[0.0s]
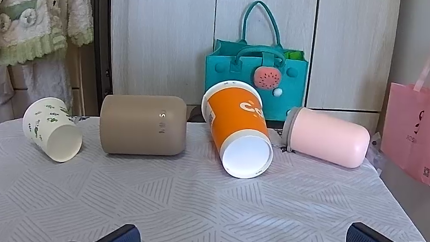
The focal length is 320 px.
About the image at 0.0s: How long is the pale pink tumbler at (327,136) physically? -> 11.7 centimetres
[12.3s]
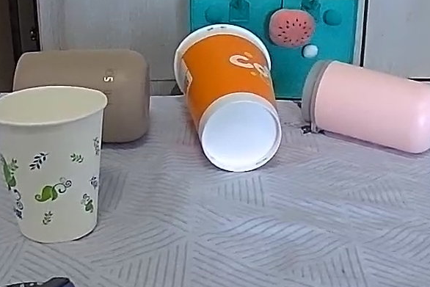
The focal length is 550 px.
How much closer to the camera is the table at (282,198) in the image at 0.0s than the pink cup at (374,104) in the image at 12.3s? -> 9.3 centimetres
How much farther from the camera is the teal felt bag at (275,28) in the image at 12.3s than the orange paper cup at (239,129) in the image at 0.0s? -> 53.5 centimetres
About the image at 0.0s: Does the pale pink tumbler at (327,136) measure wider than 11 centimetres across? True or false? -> false
